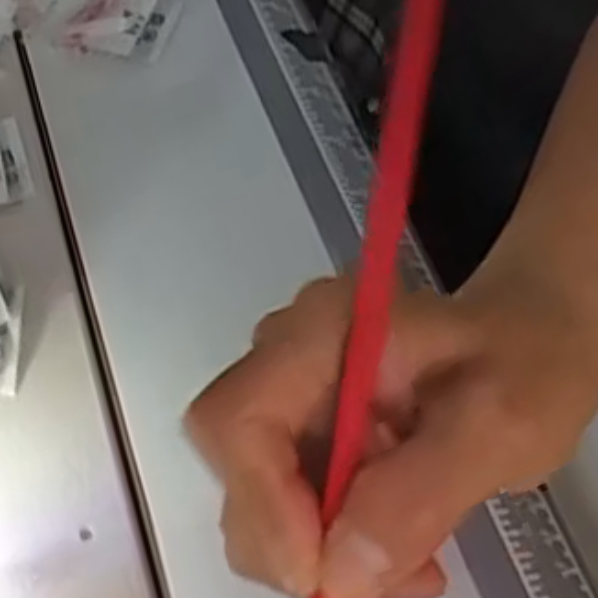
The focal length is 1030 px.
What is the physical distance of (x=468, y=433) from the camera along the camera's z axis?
21.6cm

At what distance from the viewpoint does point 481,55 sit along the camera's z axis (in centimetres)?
83.6

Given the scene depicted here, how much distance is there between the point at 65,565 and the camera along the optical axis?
0.905 ft

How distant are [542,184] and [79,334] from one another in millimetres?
151

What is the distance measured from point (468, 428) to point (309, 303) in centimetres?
4.5

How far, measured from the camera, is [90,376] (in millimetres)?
309

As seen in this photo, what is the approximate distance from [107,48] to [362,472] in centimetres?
22.3

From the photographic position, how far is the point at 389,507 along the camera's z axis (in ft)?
0.69

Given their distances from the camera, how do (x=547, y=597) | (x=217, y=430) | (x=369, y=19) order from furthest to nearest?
(x=369, y=19) → (x=547, y=597) → (x=217, y=430)

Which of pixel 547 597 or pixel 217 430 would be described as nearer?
pixel 217 430

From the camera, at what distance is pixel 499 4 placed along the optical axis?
2.762 ft

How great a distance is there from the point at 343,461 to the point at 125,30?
221 mm

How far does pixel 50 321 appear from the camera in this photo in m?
0.32

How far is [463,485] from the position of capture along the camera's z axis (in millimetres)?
213

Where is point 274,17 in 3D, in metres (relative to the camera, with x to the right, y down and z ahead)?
(-0.010, -0.110, 0.402)

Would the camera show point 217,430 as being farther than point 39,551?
No

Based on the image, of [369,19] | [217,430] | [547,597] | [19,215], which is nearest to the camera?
[217,430]

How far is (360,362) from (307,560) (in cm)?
4.3

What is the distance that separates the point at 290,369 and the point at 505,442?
0.156 feet

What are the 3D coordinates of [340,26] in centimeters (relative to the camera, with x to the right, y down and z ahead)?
(2.3, -14.9, 56.5)

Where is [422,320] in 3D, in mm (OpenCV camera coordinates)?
(28, 5, 233)

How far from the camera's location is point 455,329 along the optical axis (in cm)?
23.3

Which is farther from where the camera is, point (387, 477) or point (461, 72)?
point (461, 72)
